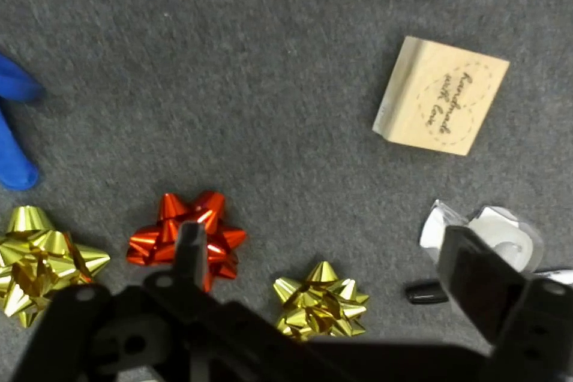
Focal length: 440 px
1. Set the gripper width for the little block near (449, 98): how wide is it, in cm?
5.4
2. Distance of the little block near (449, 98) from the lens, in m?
0.223
